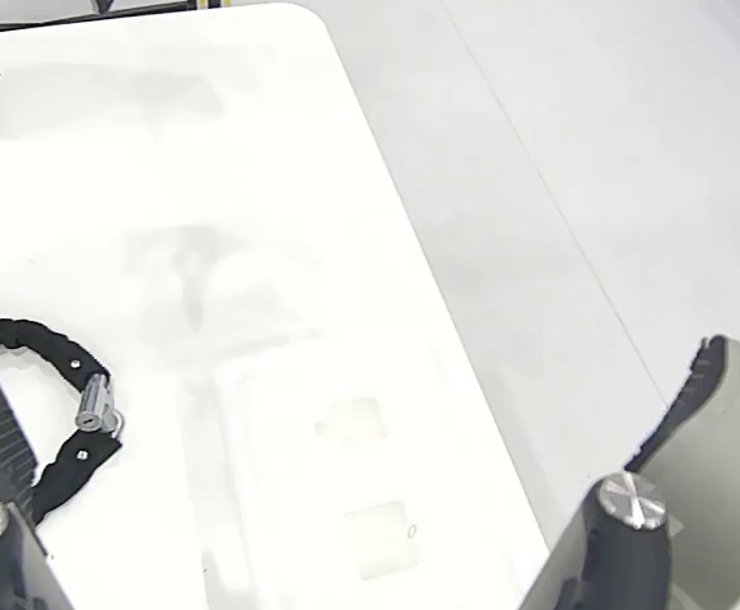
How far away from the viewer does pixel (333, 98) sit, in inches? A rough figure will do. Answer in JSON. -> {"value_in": 26}
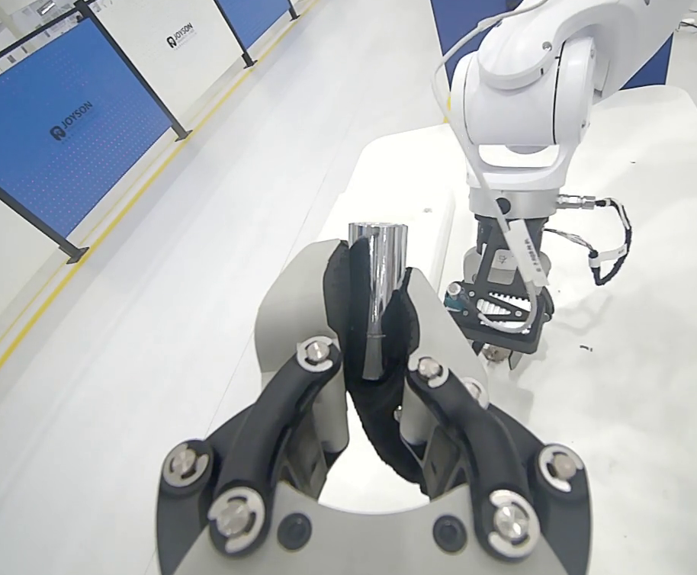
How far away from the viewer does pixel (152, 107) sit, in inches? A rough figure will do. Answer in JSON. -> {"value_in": 124}
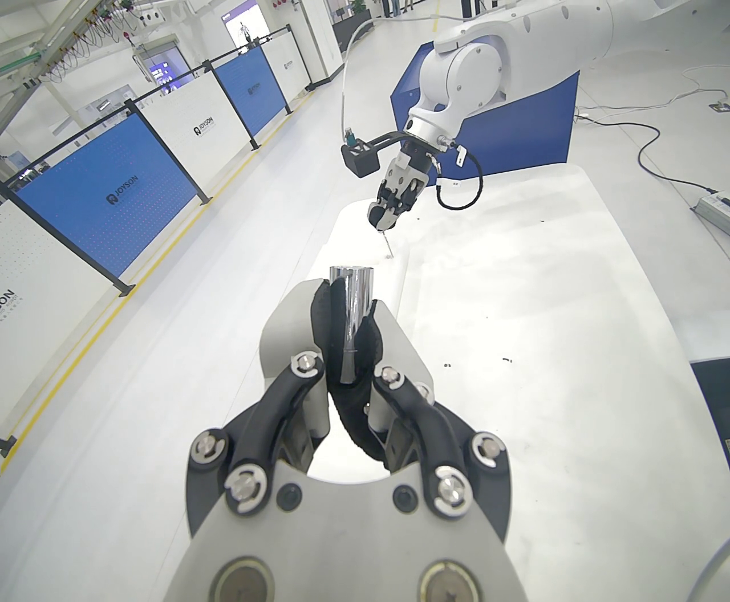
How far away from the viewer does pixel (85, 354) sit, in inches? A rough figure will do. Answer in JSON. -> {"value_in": 80}
